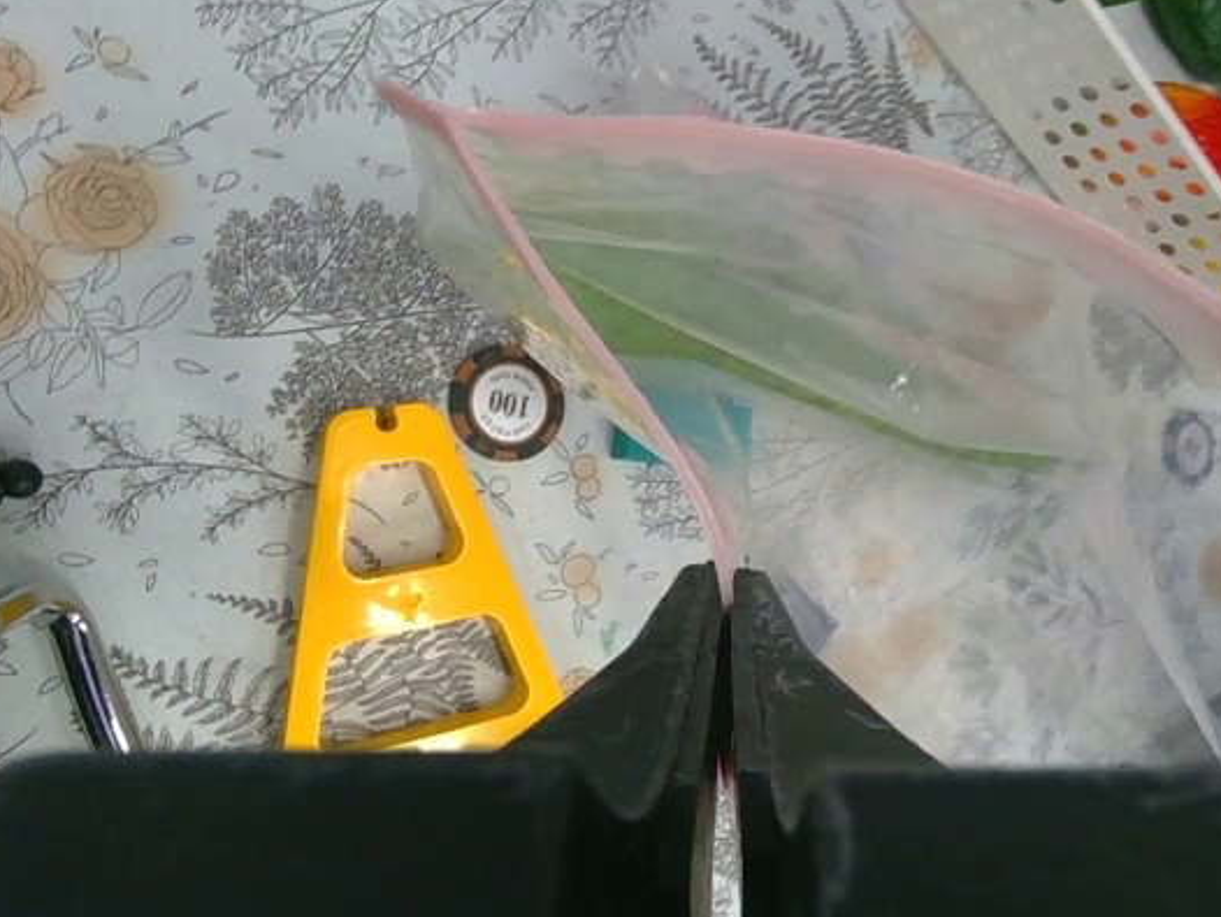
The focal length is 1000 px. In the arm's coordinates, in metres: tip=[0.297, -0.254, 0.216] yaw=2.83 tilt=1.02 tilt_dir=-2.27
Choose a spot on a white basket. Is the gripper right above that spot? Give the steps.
White basket: at (1064, 63)
Where the gripper would land: (404, 540)
Offset right in the picture: about 0.243 m
Offset up in the picture: about 0.191 m
Picture right, in the arm's axes = (cos(yaw), sin(yaw)) = (cos(2.83), sin(2.83)) = (-0.952, 0.307)
Picture up, in the arm's axes = (-sin(yaw), cos(yaw)) = (-0.307, -0.952)
Move = offset right * picture right + offset up * picture up = 0.243 * (-0.952, 0.307) + 0.191 * (-0.307, -0.952) = (-0.290, -0.107) m
Goal = tip + move = (0.297, -0.254) + (-0.290, -0.107) = (0.007, -0.361) m
Length of the move = sqrt((-0.290)^2 + (-0.107)^2) = 0.309 m
Lined up (within 0.02 m)? 0.309 >= 0.02, so no
